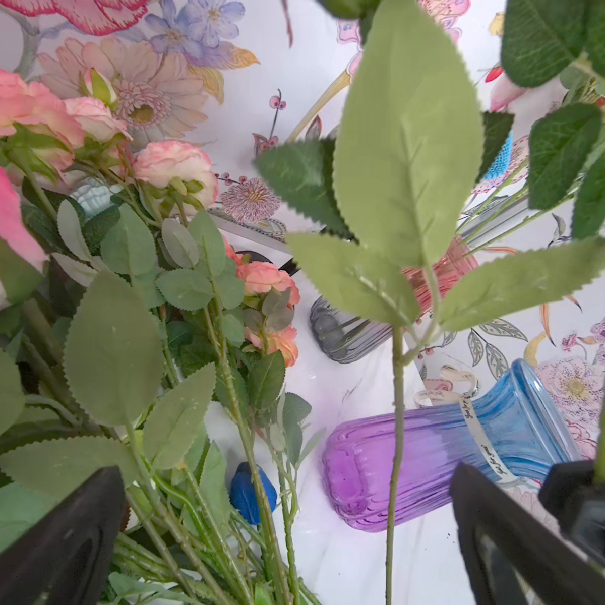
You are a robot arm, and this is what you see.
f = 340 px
quick check: the vase @ (527, 433) left or right of the tool tip
(A) left (B) right
B

Along the approach axis only, how far from the fingertips to the vase @ (527, 433)?
(A) 4.8 inches (B) 2.3 inches (C) 1.1 inches (D) 0.5 inches
A

